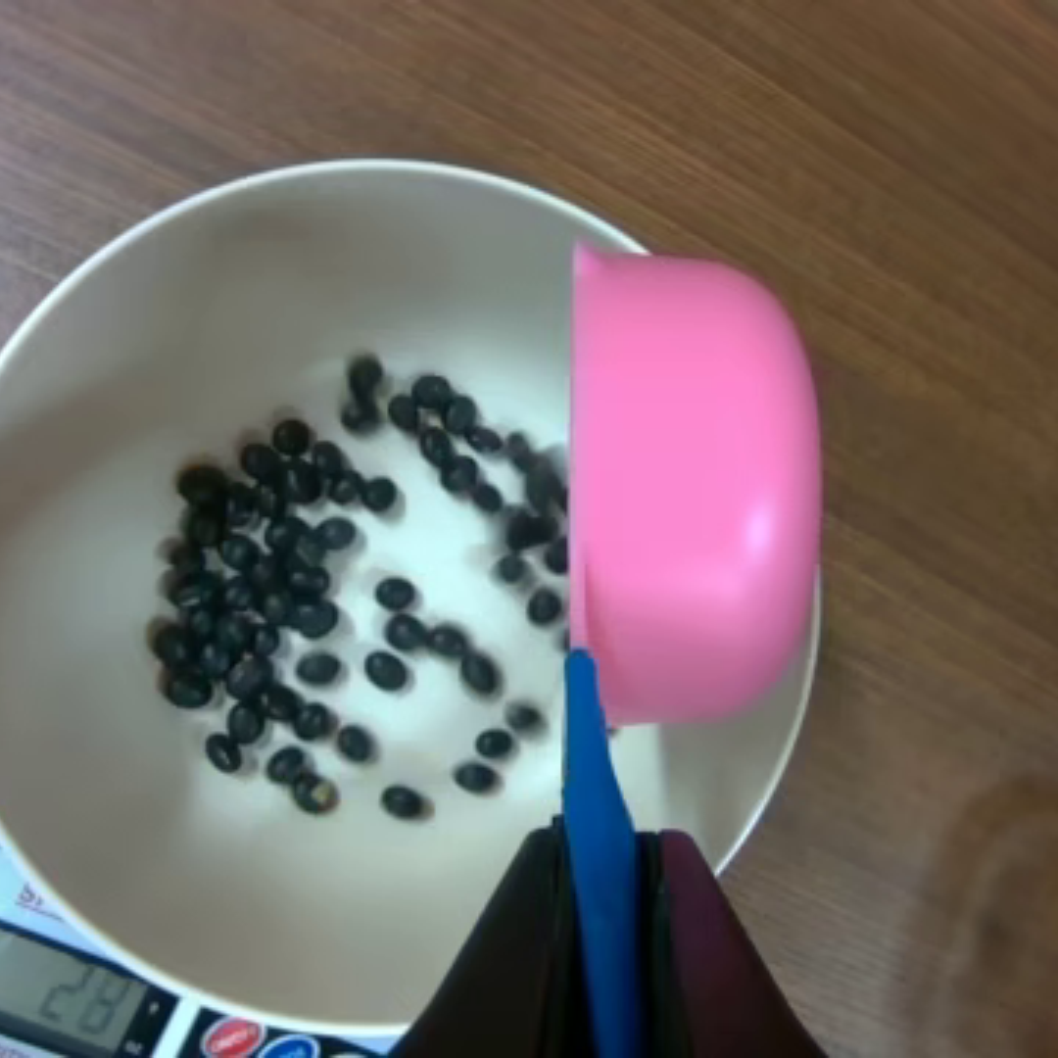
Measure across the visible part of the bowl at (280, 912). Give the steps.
Physical span ≈ 15.5 cm
Opposite edges: (195, 995), (316, 166)
Span in pixels = sqrt((316 - 195)^2 + (995 - 166)^2) = 838 px
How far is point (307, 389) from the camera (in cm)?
23.6
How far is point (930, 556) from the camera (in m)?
0.331
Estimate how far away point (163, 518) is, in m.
0.222
